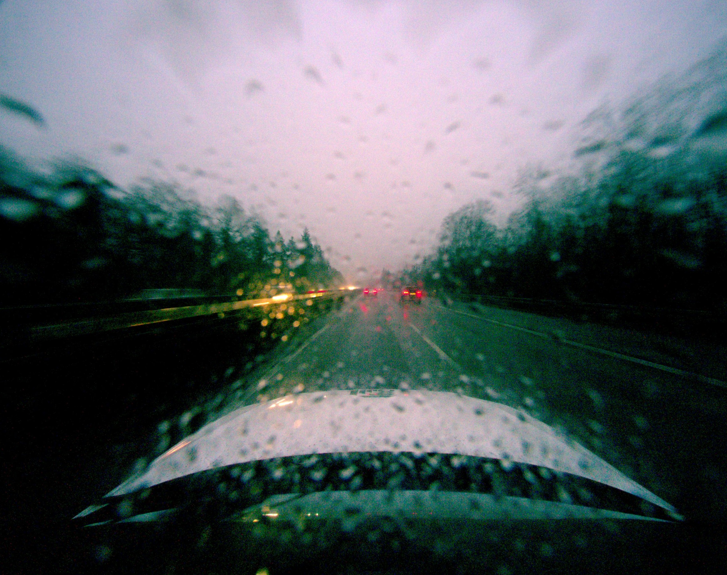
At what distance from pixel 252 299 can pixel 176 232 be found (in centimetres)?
4415

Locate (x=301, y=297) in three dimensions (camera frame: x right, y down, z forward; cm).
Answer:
(-390, 69, 1593)

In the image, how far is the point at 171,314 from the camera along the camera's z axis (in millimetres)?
5598

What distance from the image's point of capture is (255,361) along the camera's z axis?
5759 mm

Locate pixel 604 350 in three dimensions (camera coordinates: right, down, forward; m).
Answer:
(5.50, 1.49, 6.35)

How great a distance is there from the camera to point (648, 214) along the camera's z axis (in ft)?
116

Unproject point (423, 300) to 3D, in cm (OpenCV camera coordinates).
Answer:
(490, 128, 2445)

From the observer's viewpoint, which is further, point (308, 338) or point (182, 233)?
point (182, 233)

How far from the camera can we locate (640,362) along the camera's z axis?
5.39 metres

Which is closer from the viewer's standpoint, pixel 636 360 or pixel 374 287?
pixel 636 360

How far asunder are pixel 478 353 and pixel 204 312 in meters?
6.57

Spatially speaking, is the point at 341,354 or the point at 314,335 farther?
the point at 314,335

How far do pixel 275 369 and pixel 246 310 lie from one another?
464 centimetres

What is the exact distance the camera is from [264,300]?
10.5 metres

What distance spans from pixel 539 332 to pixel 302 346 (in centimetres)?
763

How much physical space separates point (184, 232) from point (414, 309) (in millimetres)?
40192

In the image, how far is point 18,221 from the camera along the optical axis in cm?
2445

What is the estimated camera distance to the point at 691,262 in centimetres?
1769

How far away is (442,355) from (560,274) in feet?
96.7

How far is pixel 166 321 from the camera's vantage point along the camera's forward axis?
5.91 meters

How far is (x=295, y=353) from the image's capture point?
648cm

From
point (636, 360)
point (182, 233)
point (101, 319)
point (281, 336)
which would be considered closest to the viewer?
point (101, 319)

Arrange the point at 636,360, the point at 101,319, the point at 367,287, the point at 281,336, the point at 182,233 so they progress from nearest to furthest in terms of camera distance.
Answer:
the point at 101,319 < the point at 636,360 < the point at 281,336 < the point at 367,287 < the point at 182,233
